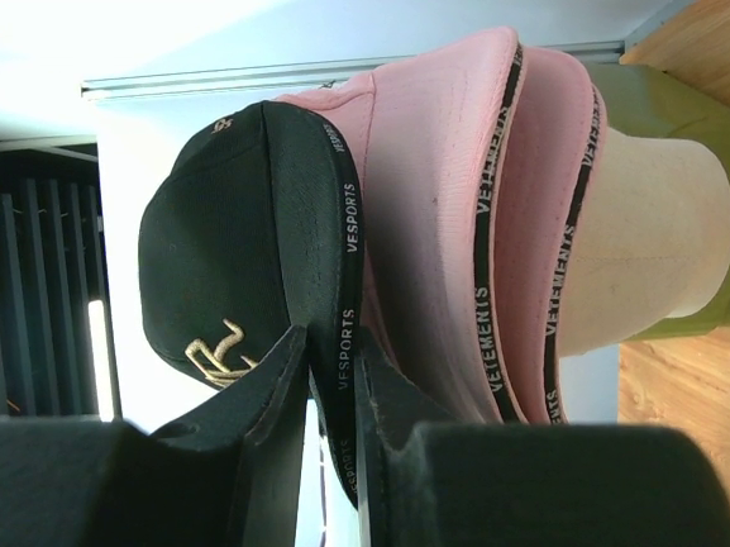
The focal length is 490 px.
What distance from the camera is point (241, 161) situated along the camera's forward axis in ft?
0.56

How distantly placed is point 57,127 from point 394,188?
6.992 ft

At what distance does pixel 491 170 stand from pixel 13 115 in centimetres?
202.4

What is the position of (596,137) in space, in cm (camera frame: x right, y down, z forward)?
(6.4, -3.7, 13.6)

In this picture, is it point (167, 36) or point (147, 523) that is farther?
point (167, 36)

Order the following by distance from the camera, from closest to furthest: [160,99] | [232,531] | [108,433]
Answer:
[108,433] < [232,531] < [160,99]

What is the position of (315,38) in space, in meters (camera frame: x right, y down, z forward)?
(-0.077, -0.365, 0.759)

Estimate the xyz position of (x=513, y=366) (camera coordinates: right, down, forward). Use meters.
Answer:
(0.043, 0.027, 0.144)

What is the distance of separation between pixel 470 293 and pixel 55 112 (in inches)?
75.34

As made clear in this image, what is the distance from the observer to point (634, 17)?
72.4 centimetres

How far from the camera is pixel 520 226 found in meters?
0.14

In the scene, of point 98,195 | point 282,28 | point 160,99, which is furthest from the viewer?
point 98,195

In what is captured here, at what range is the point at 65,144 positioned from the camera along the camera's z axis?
2096 millimetres

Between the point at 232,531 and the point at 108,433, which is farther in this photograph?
the point at 232,531

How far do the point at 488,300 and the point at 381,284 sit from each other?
4.3 centimetres

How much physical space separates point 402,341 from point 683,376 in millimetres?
636

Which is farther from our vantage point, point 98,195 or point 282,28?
point 98,195

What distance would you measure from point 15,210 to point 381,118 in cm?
261.3

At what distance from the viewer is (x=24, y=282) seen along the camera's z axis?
2.27m

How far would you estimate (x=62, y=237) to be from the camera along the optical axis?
245.1cm

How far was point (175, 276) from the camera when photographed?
19.0 cm

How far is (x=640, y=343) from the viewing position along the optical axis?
758 mm

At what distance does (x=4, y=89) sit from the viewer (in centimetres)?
135.6
